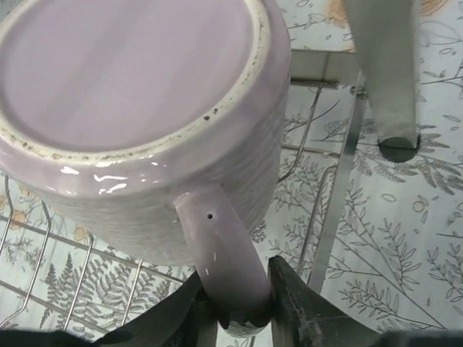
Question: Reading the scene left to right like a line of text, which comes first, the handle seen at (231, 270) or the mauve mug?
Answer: The mauve mug

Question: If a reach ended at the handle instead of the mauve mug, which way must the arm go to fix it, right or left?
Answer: Left

